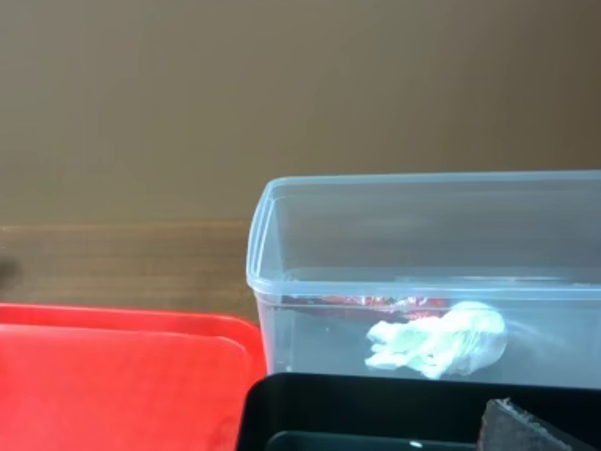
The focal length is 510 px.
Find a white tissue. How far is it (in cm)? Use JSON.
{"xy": [452, 344], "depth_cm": 29.6}
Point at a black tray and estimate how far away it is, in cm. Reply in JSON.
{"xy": [330, 425], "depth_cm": 32.0}
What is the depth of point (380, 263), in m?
0.46
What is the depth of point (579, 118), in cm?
53.5
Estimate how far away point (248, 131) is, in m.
0.59
